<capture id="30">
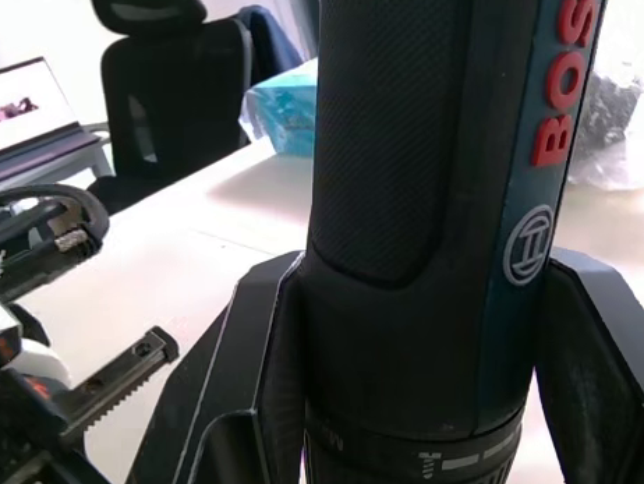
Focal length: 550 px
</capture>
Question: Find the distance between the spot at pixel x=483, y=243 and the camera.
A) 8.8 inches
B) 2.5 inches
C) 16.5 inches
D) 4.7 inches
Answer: B) 2.5 inches

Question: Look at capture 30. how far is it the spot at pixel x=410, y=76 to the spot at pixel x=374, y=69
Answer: 0.2 inches

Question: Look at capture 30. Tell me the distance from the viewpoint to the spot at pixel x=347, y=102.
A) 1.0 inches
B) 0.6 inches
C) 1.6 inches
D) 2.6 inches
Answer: D) 2.6 inches

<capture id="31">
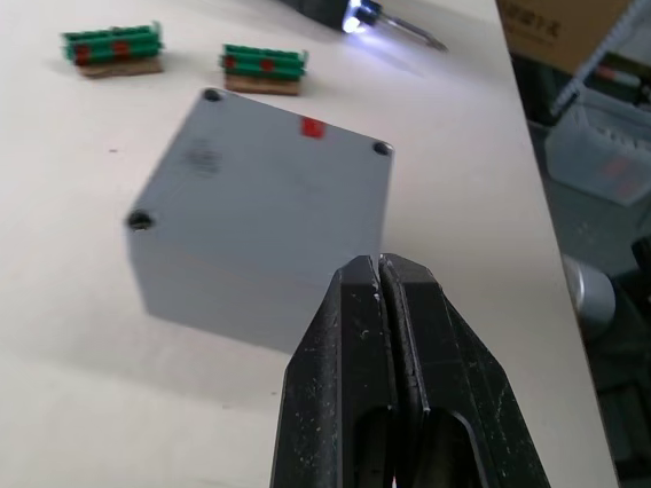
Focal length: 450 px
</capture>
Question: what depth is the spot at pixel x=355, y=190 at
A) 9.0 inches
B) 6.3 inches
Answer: B) 6.3 inches

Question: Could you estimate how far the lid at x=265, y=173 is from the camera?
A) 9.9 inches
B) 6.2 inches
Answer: B) 6.2 inches

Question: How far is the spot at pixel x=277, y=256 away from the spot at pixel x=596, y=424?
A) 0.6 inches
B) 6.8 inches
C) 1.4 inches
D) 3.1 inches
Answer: B) 6.8 inches

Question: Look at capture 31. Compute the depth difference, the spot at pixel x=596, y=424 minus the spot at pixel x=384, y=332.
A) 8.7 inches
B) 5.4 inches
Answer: B) 5.4 inches

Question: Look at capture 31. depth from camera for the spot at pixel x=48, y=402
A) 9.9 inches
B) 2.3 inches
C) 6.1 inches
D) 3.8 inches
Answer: C) 6.1 inches

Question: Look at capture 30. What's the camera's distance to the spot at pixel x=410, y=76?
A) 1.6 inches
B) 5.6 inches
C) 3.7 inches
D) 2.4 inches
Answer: D) 2.4 inches

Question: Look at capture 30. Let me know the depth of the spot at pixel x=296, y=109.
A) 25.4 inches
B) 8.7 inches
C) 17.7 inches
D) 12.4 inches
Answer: A) 25.4 inches

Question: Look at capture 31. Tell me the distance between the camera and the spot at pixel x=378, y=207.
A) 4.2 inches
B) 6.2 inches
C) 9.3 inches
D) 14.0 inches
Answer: B) 6.2 inches

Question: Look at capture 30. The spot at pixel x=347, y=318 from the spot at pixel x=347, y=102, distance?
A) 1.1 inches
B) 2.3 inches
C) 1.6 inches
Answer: A) 1.1 inches

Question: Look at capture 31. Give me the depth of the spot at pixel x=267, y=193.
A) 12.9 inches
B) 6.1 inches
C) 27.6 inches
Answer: B) 6.1 inches

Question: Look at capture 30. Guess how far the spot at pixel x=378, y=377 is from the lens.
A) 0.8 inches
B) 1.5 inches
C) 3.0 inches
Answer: C) 3.0 inches

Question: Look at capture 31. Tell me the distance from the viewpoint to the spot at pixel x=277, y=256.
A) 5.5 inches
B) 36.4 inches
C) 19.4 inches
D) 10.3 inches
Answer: A) 5.5 inches

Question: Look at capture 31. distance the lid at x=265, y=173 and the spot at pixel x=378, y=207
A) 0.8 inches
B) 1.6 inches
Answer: B) 1.6 inches

